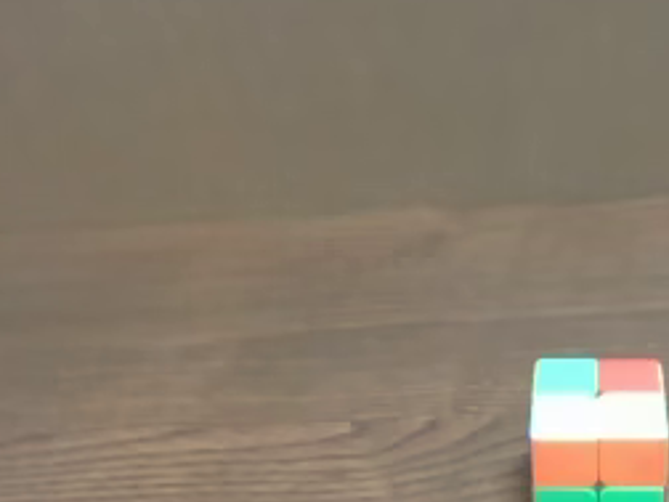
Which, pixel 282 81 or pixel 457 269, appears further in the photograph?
pixel 282 81

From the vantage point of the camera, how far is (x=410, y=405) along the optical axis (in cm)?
40.9

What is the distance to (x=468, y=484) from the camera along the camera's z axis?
1.151 feet

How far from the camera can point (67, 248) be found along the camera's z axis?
0.64 m

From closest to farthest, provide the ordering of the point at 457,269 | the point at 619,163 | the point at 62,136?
the point at 457,269 < the point at 619,163 < the point at 62,136

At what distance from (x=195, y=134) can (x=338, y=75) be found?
0.11 metres

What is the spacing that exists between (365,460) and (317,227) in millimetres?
258

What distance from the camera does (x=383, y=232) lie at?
591mm

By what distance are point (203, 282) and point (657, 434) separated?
0.34m

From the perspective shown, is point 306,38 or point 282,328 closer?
point 282,328

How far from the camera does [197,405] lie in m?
0.44

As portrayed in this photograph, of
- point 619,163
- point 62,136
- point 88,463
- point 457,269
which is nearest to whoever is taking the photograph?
point 88,463

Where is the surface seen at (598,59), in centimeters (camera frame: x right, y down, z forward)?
(17.0, -12.3, 54.4)

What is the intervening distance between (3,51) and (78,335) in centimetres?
21.0

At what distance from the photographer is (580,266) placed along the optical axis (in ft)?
1.66

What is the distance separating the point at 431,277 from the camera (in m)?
0.52

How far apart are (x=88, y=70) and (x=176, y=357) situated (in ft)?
0.75

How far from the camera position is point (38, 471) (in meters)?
0.41

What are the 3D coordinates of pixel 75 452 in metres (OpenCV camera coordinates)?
(-0.118, 0.094, 0.420)

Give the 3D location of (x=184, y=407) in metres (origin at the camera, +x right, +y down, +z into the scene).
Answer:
(-0.072, 0.078, 0.439)

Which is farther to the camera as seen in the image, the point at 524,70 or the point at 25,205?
the point at 25,205

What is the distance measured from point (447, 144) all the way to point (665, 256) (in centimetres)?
16.8

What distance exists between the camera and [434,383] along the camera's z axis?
1.384ft
